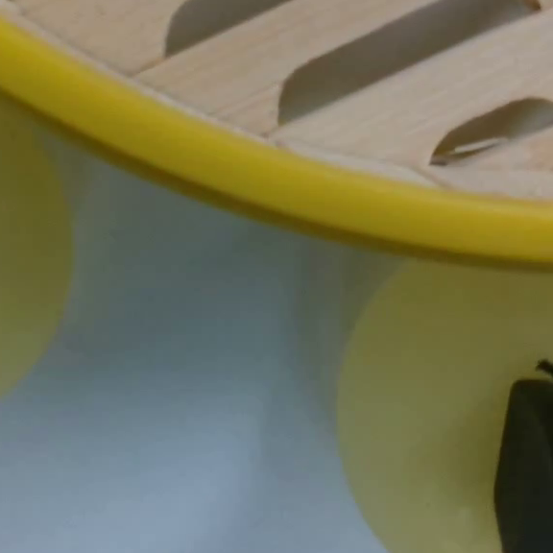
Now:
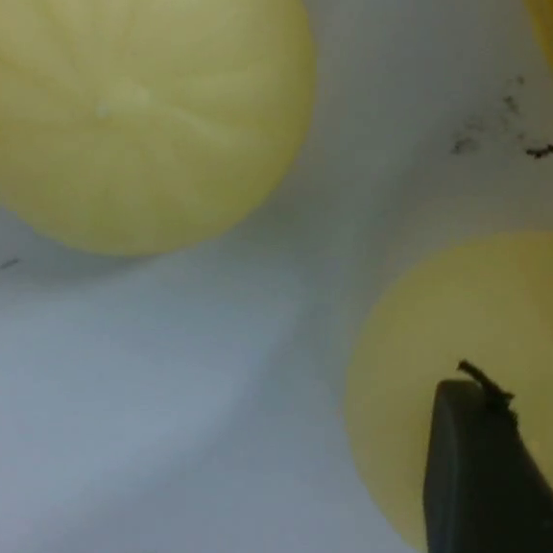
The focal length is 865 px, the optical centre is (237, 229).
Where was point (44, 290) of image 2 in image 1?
out of view
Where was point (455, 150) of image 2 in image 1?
out of view
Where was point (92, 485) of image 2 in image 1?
out of view
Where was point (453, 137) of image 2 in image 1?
out of view
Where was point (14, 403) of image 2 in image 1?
out of view
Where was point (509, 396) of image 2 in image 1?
on the gripper
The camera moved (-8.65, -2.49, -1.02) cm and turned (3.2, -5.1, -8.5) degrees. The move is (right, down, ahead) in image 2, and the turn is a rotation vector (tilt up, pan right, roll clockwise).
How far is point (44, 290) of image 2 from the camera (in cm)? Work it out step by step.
Match in image 1: out of view, so can't triangulate
Estimated depth: about 15.6 cm
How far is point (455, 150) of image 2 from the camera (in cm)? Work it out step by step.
Match in image 1: out of view, so can't triangulate
Estimated depth: about 14.8 cm
